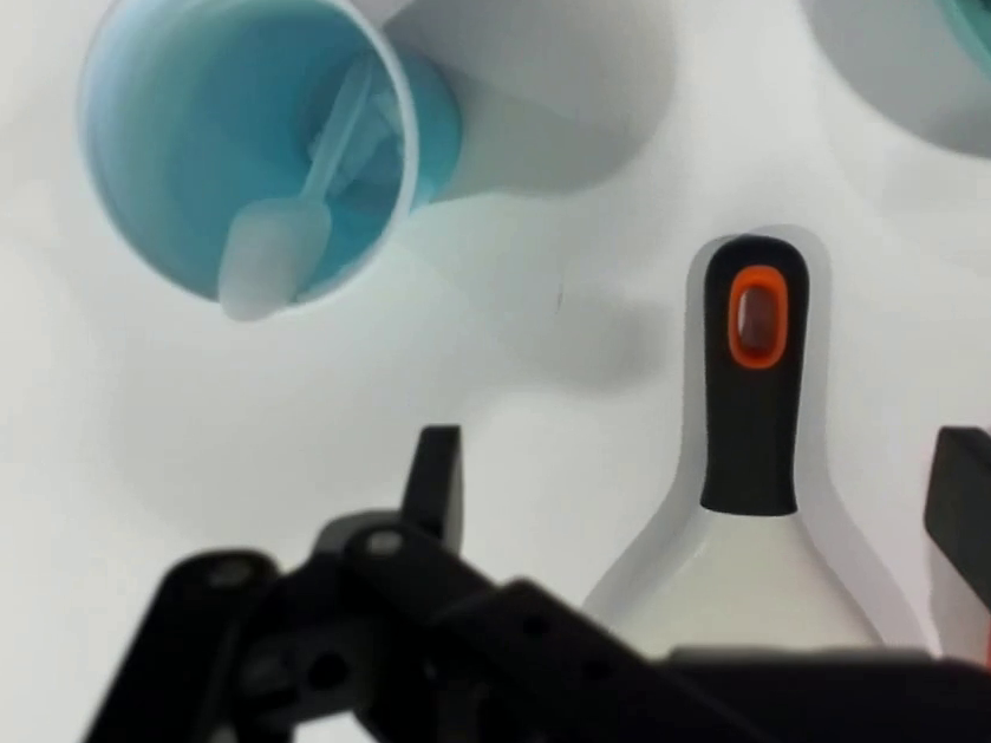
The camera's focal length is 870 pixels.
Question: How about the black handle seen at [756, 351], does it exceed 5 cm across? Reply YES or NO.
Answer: NO

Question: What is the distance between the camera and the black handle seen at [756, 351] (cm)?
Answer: 32.8 cm

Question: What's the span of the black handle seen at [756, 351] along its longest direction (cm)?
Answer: 10.8 cm

